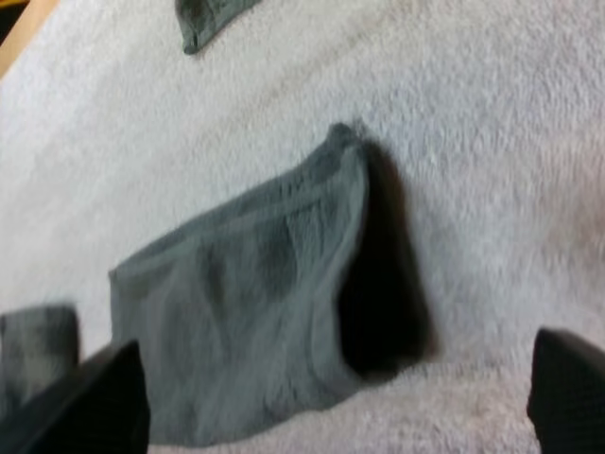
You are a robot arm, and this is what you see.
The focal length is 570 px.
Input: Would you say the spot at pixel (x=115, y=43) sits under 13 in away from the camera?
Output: No.
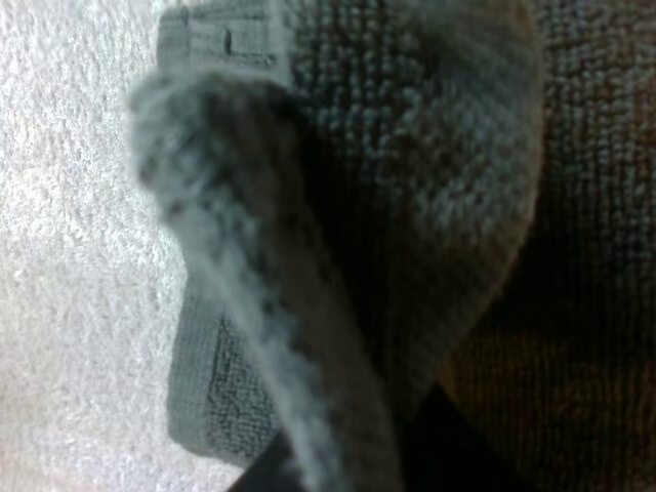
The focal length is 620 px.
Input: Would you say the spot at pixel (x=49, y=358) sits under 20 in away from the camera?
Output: Yes.
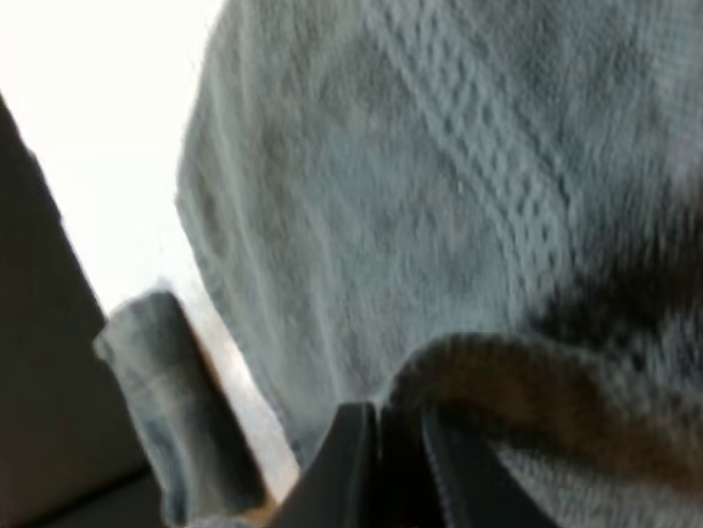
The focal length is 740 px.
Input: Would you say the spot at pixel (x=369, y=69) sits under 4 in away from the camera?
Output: No.
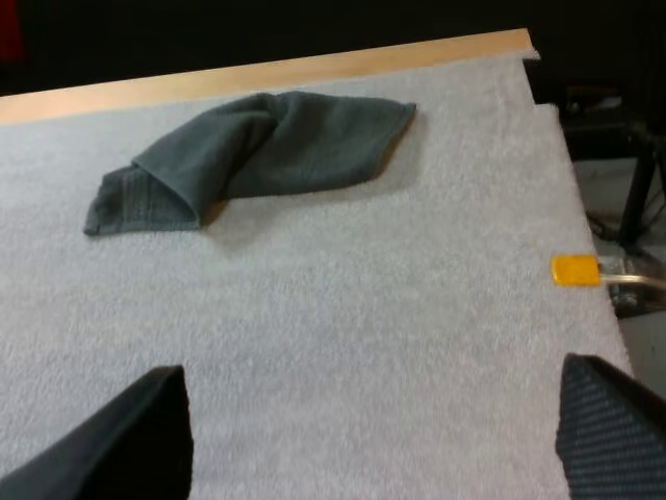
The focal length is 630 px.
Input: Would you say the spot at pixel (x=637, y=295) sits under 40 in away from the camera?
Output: Yes.
